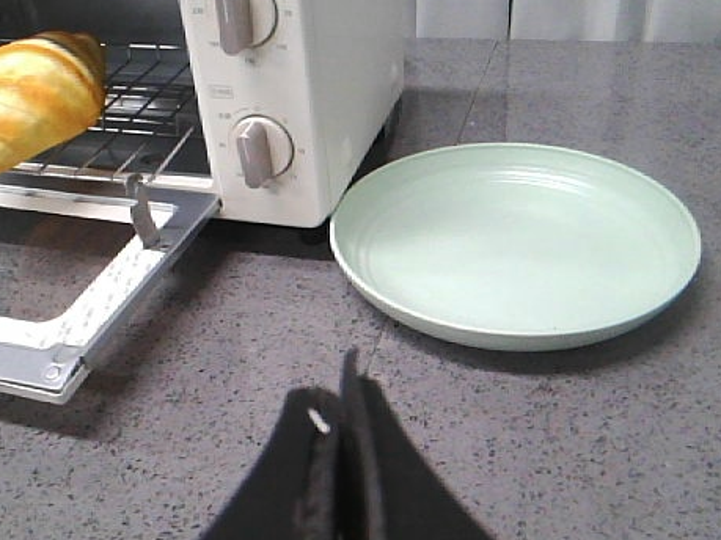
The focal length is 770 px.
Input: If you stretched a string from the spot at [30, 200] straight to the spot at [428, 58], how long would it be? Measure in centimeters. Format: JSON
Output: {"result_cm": 40.8}
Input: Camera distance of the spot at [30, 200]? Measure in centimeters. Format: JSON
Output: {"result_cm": 46.6}
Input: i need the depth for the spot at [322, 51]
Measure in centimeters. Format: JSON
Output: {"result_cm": 39.5}
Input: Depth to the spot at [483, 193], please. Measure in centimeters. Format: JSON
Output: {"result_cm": 49.8}
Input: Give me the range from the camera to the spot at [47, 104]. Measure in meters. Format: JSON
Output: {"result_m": 0.415}
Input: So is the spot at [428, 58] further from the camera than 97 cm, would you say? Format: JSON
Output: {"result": false}
